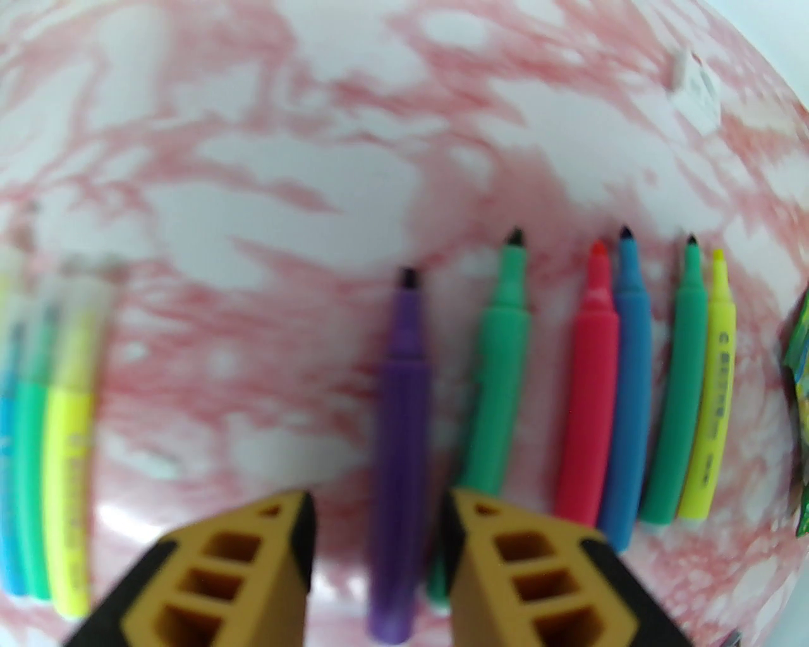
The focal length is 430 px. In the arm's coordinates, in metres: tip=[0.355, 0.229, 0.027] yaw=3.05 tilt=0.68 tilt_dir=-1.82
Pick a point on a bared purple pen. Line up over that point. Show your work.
Bared purple pen: pixel (402, 423)
Spot straight below the gripper: (378, 496)
Offset right in the image: about 0.007 m
Offset up in the image: about 0.021 m
Image right, in the arm's axes = (cos(yaw), sin(yaw)) = (cos(3.05), sin(3.05)) = (-0.996, 0.091)
Image up, in the arm's axes = (-sin(yaw), cos(yaw)) = (-0.091, -0.996)
Move = offset right * image right + offset up * image up = 0.007 * (-0.996, 0.091) + 0.021 * (-0.091, -0.996) = (-0.009, -0.020) m
New position = tip + move = (0.355, 0.229) + (-0.009, -0.020) = (0.346, 0.209) m
Length of the move = sqrt((-0.009)^2 + (-0.020)^2) = 0.022 m
Lined up before moving (within 0.02 m)? 0.022 >= 0.02, so no
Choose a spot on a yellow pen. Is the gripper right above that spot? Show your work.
Yellow pen: pixel (720, 349)
Spot straight below the gripper: (378, 496)
Offset right in the image: about 0.139 m
Offset up in the image: about 0.036 m
Image right, in the arm's axes = (cos(yaw), sin(yaw)) = (cos(3.05), sin(3.05)) = (-0.996, 0.091)
Image up, in the arm's axes = (-sin(yaw), cos(yaw)) = (-0.091, -0.996)
Move = offset right * image right + offset up * image up = 0.139 * (-0.996, 0.091) + 0.036 * (-0.091, -0.996) = (-0.142, -0.023) m
New position = tip + move = (0.355, 0.229) + (-0.142, -0.023) = (0.213, 0.206) m
Length of the move = sqrt((-0.142)^2 + (-0.023)^2) = 0.144 m
Lined up (within 0.02 m)? 0.144 >= 0.02, so no
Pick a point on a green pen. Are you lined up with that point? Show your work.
Green pen: pixel (507, 320)
Spot straight below the gripper: (378, 496)
Offset right in the image: about 0.037 m
Offset up in the image: about 0.049 m
Image right, in the arm's axes = (cos(yaw), sin(yaw)) = (cos(3.05), sin(3.05)) = (-0.996, 0.091)
Image up, in the arm's axes = (-sin(yaw), cos(yaw)) = (-0.091, -0.996)
Move = offset right * image right + offset up * image up = 0.037 * (-0.996, 0.091) + 0.049 * (-0.091, -0.996) = (-0.041, -0.045) m
New position = tip + move = (0.355, 0.229) + (-0.041, -0.045) = (0.314, 0.184) m
Length of the move = sqrt((-0.041)^2 + (-0.045)^2) = 0.061 m
Lined up (within 0.02 m)? 0.061 >= 0.02, so no
